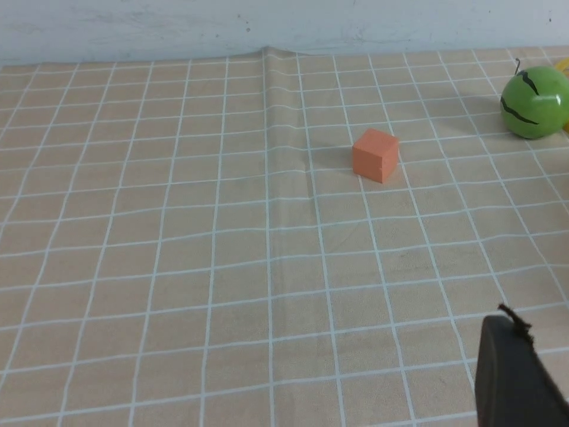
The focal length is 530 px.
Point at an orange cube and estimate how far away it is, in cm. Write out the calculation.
Pixel: (375, 147)
Endpoints: (366, 177), (383, 132)
Size in the image = sqrt((383 - 366)**2 + (177 - 132)**2) = 48 px
Actual size ~ 4.8 cm
Distance = focal length * actual size / size in the image = 530 * 4.8 / 48 = 53.0 cm
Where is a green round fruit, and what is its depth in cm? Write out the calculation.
Pixel: (539, 92)
Endpoints: (534, 66), (541, 137)
Size in the image = sqrt((541 - 534)**2 + (137 - 66)**2) = 71 px
Actual size ~ 7.5 cm
Distance = focal length * actual size / size in the image = 530 * 7.5 / 71 = 56.0 cm
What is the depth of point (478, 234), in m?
0.49
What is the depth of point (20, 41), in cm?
68.3
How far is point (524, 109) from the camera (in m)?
0.56
